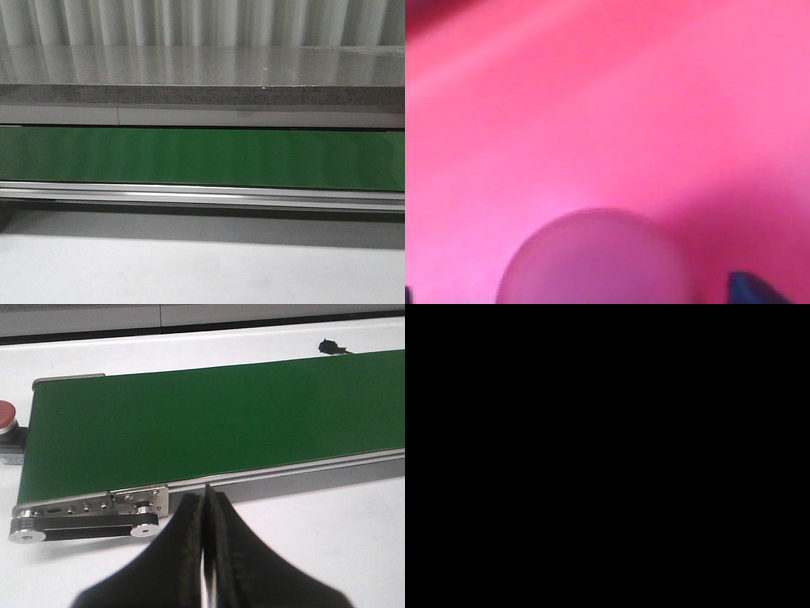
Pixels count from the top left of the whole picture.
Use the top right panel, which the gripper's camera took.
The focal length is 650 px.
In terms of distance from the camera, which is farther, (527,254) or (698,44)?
(698,44)

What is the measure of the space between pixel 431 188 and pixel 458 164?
0.012 metres

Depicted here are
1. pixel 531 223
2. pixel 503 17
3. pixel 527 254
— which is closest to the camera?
pixel 527 254

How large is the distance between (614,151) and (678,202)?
0.026m

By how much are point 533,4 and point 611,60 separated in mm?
36

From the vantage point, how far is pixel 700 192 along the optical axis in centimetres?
20.5

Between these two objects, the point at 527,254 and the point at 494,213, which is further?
the point at 494,213

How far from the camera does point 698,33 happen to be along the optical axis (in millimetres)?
223

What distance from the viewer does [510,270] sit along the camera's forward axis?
129 millimetres

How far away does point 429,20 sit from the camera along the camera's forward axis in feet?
0.755

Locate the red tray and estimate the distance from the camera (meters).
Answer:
(700, 74), 0.218 meters

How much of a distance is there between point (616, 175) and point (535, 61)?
50 millimetres

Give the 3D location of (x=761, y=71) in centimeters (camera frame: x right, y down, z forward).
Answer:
(5.0, -2.6, 21.6)

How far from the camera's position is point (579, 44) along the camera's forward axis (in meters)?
0.226

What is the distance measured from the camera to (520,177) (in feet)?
0.695

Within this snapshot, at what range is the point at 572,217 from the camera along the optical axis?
131 millimetres

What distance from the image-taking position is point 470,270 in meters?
0.203

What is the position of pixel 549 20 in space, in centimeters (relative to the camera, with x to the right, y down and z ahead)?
(-2.0, -4.7, 22.9)
